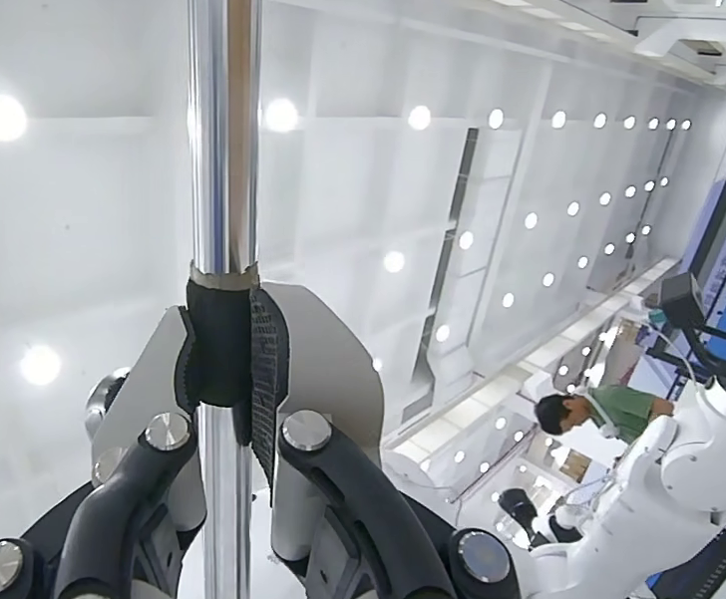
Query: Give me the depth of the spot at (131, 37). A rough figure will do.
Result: 285 centimeters
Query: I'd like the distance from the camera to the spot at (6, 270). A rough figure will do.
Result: 268 centimeters
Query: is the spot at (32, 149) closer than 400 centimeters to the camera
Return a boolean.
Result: true
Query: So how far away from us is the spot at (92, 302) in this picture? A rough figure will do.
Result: 313 centimeters
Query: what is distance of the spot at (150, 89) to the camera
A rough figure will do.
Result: 302 centimeters
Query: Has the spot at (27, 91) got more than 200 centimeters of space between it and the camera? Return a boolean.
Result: true
